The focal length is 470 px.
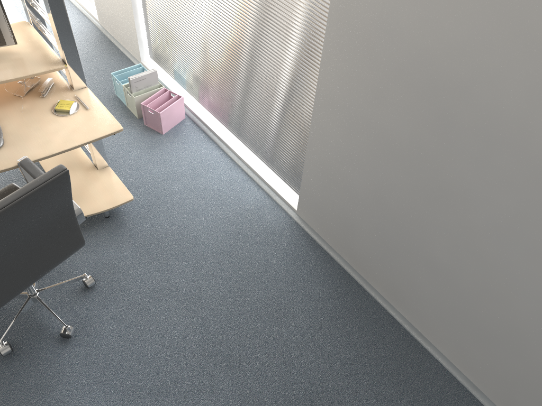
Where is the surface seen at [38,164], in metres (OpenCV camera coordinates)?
(-1.55, -0.26, 3.13)

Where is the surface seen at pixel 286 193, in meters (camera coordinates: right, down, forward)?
(0.10, -0.06, 3.03)

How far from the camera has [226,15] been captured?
272cm

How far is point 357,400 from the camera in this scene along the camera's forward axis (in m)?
2.24

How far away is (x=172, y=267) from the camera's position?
2668 mm

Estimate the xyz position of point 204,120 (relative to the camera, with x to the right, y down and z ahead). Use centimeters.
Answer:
(-49, -61, 346)

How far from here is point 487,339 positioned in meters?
2.08

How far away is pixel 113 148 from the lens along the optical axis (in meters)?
3.28

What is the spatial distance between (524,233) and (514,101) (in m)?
0.49

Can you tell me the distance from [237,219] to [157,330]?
0.84 m

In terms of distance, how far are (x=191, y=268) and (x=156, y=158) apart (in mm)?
948

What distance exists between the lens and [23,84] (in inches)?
97.8

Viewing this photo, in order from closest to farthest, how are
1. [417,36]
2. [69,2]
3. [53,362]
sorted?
[417,36]
[53,362]
[69,2]

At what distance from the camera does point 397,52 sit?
178cm

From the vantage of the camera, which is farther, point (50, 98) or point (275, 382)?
point (50, 98)

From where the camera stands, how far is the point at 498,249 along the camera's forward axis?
181cm

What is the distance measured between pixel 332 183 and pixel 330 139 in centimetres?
27

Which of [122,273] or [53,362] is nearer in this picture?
[53,362]

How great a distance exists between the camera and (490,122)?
5.25 ft

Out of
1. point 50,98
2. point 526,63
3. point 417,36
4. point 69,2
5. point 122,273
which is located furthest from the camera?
point 69,2

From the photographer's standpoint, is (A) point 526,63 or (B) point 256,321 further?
(B) point 256,321

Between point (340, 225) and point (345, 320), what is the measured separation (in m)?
0.51

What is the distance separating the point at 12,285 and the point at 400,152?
1688mm
